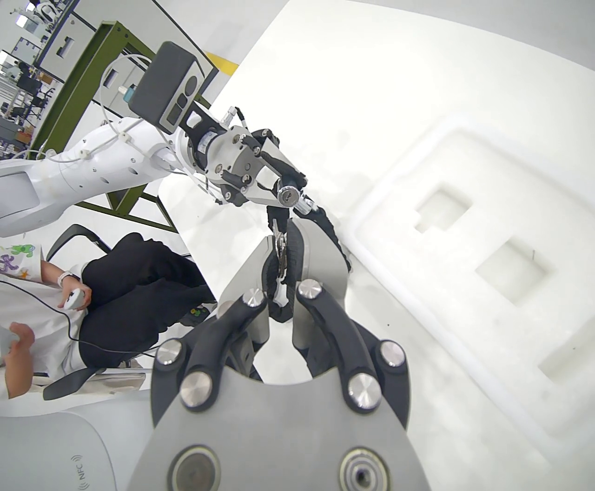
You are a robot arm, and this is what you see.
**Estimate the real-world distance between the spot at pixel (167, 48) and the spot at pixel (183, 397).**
24.3cm

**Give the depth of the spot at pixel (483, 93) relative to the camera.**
26.2cm

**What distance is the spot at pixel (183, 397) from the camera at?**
5.4cm

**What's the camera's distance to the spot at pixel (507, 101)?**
24.7cm

